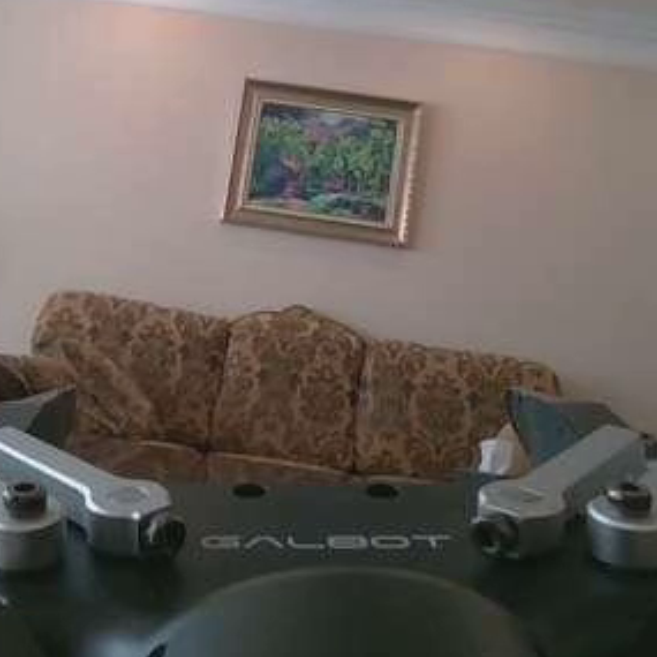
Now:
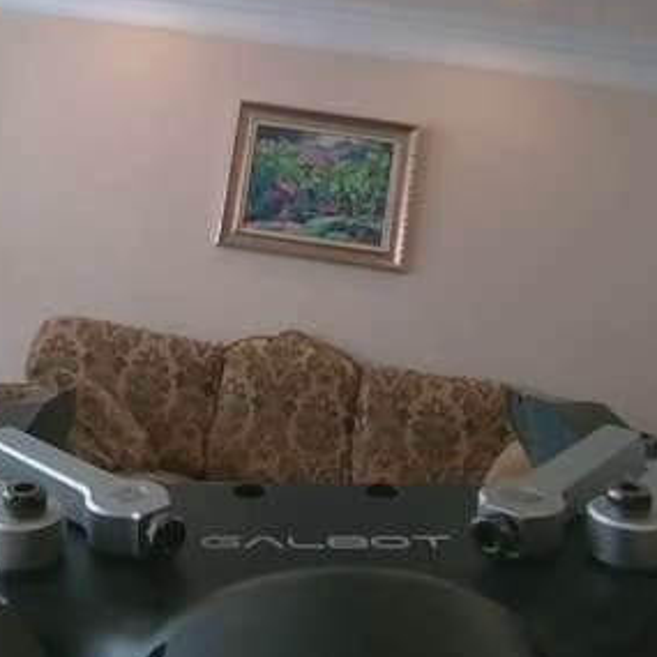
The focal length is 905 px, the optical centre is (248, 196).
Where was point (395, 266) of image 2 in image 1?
[398, 242]
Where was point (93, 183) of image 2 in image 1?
[98, 160]
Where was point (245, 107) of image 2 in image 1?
[250, 84]
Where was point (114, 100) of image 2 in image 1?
[119, 78]
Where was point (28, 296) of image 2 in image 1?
[34, 272]
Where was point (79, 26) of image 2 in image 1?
[84, 5]
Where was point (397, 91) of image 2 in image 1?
[401, 69]
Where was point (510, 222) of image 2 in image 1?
[513, 199]
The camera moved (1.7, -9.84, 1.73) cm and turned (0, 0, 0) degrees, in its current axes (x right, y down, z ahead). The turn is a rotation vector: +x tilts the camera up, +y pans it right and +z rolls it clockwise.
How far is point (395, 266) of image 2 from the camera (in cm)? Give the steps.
Match in image 1: (398, 242)
Lens distortion: small
Corrected for the turn = (398, 242) rotated by (0, 0, 0) degrees = (398, 242)
Shift in y = 242 − 266 = -24 px
Pixels from centre = 242 − 196 = 46 px
Depth = (focal length × move down − pixels from centre × move ahead) ÷ shift = (905 × (-9.84) − 46 × 1.73) ÷ (-24) = (-8905.2 − 79.58) ÷ (-24) = -8984.78 ÷ (-24) = 374.4 cm
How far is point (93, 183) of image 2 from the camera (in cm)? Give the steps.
Match in image 1: (98, 160)
Lens distortion: small
Corrected for the turn = (98, 160) rotated by (0, 0, 0) degrees = (98, 160)
Shift in y = 160 − 183 = -23 px
Pixels from centre = 160 − 196 = -36 px
Depth = (focal length × move down − pixels from centre × move ahead) ÷ shift = (905 × (-9.84) − (-36) × 1.73) ÷ (-23) = (-8905.2 − (-62.28)) ÷ (-23) = -8842.92 ÷ (-23) = 384.5 cm
